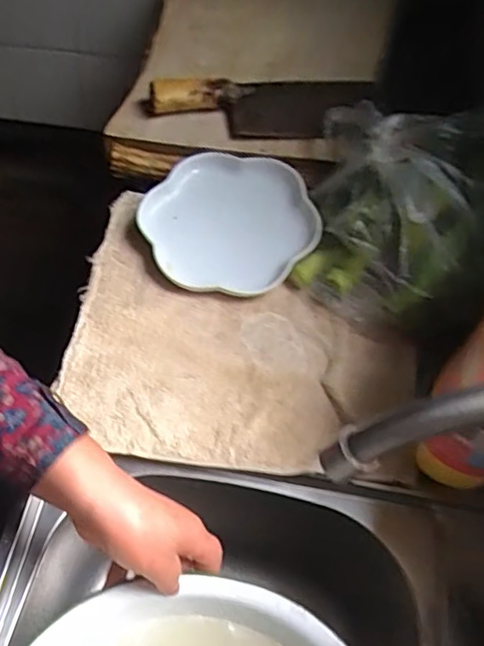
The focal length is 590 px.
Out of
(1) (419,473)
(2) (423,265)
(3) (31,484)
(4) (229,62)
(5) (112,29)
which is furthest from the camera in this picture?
(5) (112,29)

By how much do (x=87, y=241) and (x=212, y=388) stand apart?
1.091 metres

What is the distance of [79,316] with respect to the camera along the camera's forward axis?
58.7cm

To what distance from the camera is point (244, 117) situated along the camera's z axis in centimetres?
78.4

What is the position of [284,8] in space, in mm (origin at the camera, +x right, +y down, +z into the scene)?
(53, -463, 1036)

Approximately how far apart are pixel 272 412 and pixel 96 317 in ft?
0.662

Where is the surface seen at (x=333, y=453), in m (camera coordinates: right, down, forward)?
(0.044, 0.065, 0.288)

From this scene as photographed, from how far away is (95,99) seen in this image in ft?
4.208

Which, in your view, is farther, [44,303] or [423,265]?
[44,303]

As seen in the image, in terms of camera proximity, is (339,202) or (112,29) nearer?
(339,202)

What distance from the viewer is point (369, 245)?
0.624 metres

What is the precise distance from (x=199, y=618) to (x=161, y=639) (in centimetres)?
3.5

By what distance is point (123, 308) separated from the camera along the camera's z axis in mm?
601

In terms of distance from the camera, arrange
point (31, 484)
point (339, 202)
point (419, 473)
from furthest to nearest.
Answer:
1. point (339, 202)
2. point (419, 473)
3. point (31, 484)

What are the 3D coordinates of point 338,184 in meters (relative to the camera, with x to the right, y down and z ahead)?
(0.096, -0.137, 0.681)

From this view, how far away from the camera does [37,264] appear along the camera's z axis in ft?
5.429

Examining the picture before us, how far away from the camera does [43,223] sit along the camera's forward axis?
1.562 m

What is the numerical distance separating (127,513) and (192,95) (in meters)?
0.566

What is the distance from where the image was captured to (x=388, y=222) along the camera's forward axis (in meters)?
0.625

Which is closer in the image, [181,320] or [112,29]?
[181,320]

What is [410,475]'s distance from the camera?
51.3 centimetres

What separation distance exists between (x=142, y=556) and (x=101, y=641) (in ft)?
0.342

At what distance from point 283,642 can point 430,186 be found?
43.5 centimetres
